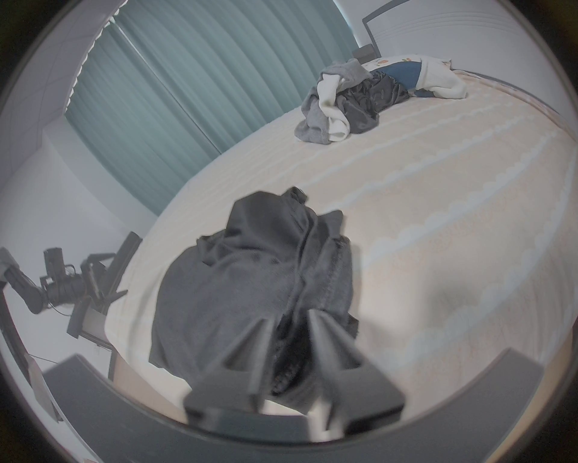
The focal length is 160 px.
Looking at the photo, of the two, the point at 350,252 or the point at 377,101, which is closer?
the point at 350,252

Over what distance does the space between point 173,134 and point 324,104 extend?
72.69 inches

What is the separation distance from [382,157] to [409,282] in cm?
17.1

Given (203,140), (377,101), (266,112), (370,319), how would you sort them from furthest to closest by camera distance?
1. (203,140)
2. (266,112)
3. (377,101)
4. (370,319)

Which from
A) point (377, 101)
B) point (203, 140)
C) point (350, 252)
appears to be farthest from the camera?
point (203, 140)

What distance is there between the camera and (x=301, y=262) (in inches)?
5.45

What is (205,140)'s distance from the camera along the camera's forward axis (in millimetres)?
1373

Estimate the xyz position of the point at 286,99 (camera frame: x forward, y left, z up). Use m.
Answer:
(1.156, 0.022, 1.198)

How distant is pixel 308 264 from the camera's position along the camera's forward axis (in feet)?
0.441

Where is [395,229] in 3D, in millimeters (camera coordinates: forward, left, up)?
(119, -93, 2)

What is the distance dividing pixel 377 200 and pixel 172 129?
200.5cm

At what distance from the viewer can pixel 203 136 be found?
1.345 meters

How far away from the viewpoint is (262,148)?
0.526 meters

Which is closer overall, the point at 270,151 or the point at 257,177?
the point at 257,177

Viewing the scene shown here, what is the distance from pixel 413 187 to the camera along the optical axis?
0.433ft

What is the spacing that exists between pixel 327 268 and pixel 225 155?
3.719ft

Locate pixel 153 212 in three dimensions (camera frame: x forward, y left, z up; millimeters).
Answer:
(2003, 2165, 302)

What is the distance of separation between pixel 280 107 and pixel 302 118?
93.4 cm

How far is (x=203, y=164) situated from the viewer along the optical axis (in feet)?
5.148

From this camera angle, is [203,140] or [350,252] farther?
[203,140]

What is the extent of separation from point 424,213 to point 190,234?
444 mm

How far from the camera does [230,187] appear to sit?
0.413m

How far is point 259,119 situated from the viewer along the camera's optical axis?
1.279m
